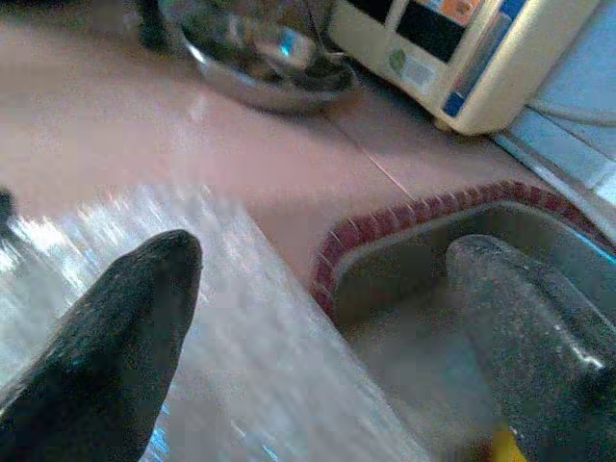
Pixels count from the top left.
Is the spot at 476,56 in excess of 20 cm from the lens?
yes

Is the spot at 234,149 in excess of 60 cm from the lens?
no

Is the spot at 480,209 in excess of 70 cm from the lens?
no

